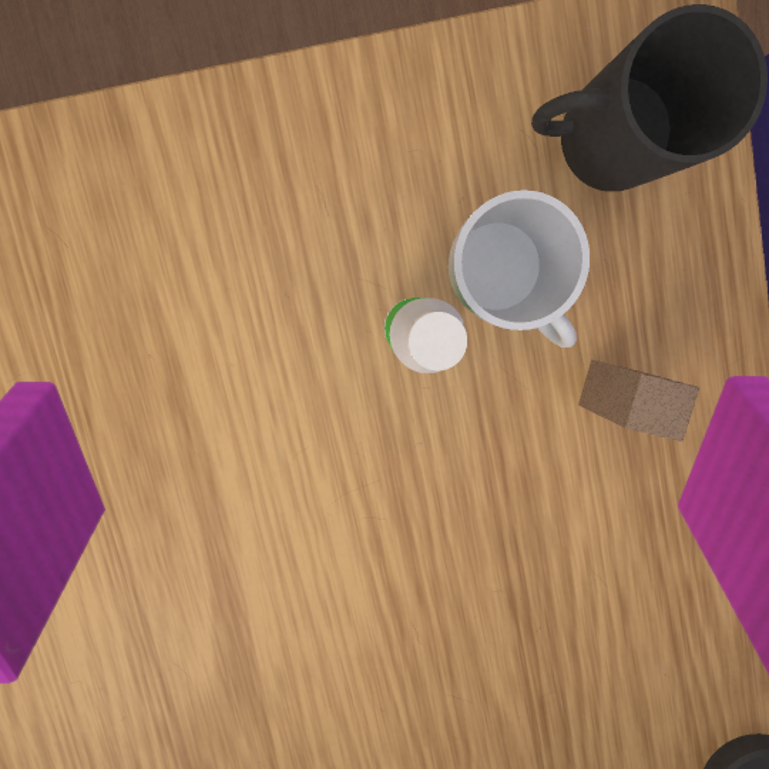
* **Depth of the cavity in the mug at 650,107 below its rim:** 9.3 cm
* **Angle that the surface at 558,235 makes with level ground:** 85 deg
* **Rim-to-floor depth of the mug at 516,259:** 6.6 cm
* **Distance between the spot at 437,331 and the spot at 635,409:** 15.1 cm
